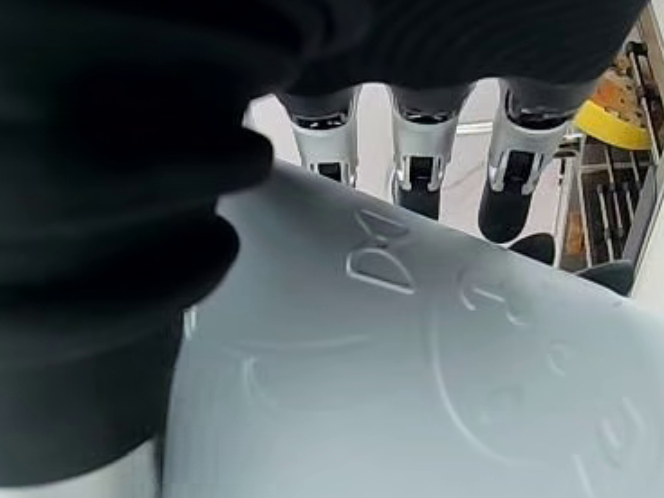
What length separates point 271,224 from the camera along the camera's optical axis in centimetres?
9.5

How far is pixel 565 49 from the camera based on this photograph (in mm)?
80

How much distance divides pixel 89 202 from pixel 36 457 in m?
0.032

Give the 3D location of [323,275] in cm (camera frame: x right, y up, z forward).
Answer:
(-0.1, -0.4, 9.3)

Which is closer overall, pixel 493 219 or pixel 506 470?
pixel 506 470

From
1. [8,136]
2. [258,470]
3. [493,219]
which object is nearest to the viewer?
[8,136]

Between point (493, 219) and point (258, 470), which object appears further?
point (493, 219)

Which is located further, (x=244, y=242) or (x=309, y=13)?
(x=244, y=242)

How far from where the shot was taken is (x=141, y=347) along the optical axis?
0.209 ft

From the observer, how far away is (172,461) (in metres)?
0.084

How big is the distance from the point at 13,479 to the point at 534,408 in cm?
7.7

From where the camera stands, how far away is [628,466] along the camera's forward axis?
0.308 feet

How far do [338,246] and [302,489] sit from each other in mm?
40

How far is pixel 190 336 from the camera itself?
0.085 metres

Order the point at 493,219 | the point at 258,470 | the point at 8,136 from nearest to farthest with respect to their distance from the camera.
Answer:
the point at 8,136, the point at 258,470, the point at 493,219

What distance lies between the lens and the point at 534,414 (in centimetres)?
9.4

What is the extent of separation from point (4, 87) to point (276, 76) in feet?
0.086

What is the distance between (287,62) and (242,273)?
3.7cm

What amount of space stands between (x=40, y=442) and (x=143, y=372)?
0.013 metres

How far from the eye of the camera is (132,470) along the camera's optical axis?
72mm

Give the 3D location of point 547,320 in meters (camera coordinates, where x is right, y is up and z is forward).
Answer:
(0.039, -0.013, 0.099)

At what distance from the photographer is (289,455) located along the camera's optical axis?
0.086 meters

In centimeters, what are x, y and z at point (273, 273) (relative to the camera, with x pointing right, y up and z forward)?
(-0.9, -0.4, 9.1)
